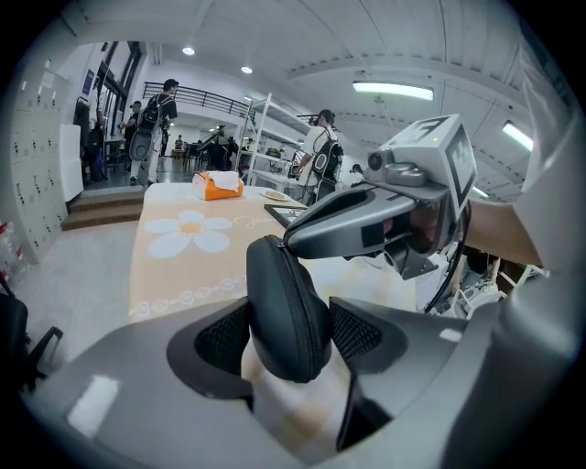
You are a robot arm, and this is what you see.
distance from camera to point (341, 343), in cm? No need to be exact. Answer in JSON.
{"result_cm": 8}
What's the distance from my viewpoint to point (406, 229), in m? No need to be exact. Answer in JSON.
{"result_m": 0.10}
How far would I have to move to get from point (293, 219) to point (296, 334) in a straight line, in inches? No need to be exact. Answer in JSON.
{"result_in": 14}
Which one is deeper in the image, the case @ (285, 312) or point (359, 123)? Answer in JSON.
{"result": "point (359, 123)"}
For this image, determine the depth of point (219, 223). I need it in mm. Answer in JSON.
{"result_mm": 296}
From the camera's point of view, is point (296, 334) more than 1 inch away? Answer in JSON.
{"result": true}
